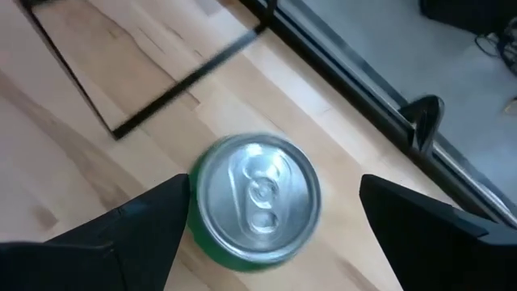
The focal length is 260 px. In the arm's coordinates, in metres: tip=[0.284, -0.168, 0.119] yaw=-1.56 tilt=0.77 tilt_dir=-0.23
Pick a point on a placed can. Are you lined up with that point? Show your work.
Placed can: at (254, 213)
Going straight down, the gripper lands at: (280, 188)
Gap right in the picture ≈ -0.011 m
Gap up in the picture ≈ -0.011 m
Picture right, in the arm's axes = (cos(yaw), sin(yaw)) = (cos(-1.56), sin(-1.56)) = (0.011, -1.000)
Picture up, in the arm's axes = (-sin(yaw), cos(yaw)) = (1.000, 0.011)
Move = gap right × picture right + gap up × picture up = -0.011 × (0.011, -1.000) + (-0.011) × (1.000, 0.011) = (-0.011, 0.011) m
Target = tip + move = (0.284, -0.168) + (-0.011, 0.011) = (0.273, -0.157) m
Length of the move = √((-0.011)² + 0.011²) = 0.016 m
Lined up (within 0.02 m)? 0.016 < 0.02, so yes
